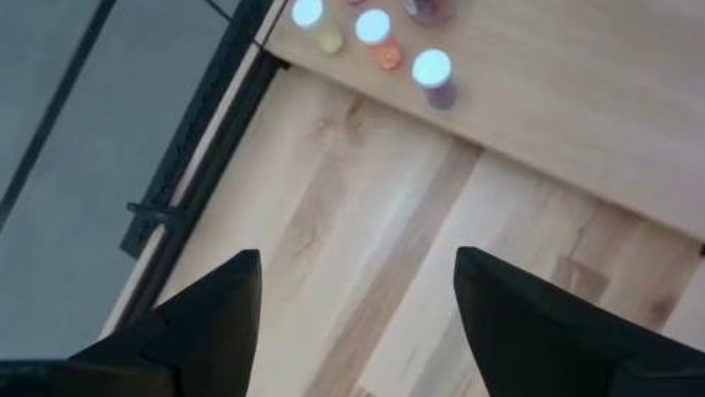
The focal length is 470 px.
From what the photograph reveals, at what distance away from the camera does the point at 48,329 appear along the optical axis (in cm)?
160.8

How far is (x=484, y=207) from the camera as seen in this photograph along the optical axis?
411 mm

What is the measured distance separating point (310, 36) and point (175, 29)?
55.31 inches

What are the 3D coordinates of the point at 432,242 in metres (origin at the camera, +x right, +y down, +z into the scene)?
(0.069, 0.038, 0.419)

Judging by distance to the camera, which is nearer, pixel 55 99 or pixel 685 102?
pixel 685 102

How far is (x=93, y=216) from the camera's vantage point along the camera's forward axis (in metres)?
1.616

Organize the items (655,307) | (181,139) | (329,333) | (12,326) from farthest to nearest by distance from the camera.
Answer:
(12,326) → (181,139) → (329,333) → (655,307)

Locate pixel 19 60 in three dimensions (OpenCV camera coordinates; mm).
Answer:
(-1405, -584, 1842)

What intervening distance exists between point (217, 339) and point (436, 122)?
0.337 metres

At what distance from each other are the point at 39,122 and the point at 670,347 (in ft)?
7.069

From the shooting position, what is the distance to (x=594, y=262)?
38.2cm

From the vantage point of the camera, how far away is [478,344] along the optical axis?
0.097m

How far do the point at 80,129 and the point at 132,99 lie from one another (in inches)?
10.19

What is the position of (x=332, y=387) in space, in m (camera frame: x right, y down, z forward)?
(-0.019, 0.171, 0.426)

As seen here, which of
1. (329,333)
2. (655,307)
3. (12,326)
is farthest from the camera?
(12,326)

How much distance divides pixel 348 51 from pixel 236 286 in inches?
14.40

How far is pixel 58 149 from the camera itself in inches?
67.42

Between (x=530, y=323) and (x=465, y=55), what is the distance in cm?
34.6

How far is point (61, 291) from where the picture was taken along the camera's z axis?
1615 millimetres

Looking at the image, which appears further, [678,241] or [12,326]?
[12,326]

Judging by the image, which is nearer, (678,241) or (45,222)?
(678,241)

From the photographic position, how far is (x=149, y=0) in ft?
5.491

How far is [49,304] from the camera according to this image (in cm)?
162.2
